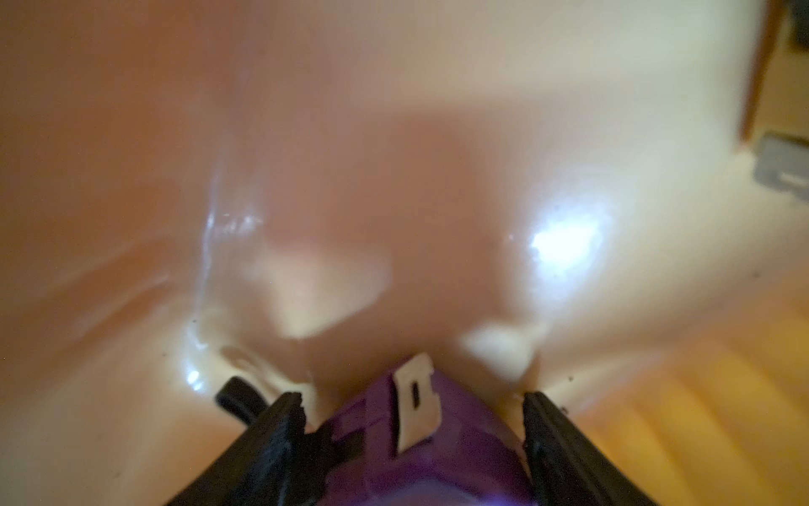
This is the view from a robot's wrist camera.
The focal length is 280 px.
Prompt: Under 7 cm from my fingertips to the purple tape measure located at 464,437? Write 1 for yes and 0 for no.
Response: 1

